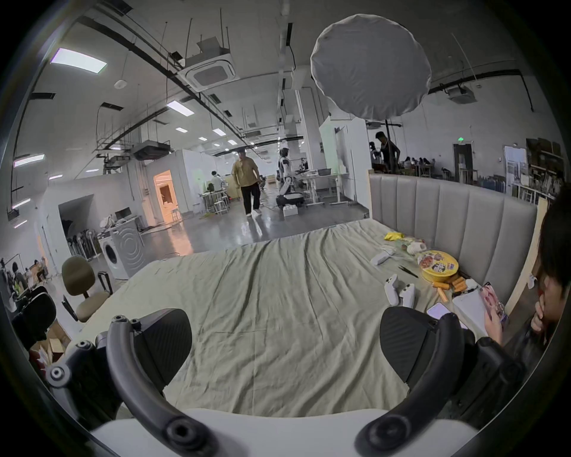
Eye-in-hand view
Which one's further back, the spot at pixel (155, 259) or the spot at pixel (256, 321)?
the spot at pixel (155, 259)

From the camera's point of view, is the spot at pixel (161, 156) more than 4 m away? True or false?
true

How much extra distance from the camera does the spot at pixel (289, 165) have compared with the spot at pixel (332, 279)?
3.37 m

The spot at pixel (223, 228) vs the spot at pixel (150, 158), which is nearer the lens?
the spot at pixel (223, 228)

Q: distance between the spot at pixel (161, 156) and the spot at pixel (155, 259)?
5.56 m

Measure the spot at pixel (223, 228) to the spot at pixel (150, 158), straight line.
5.26 m

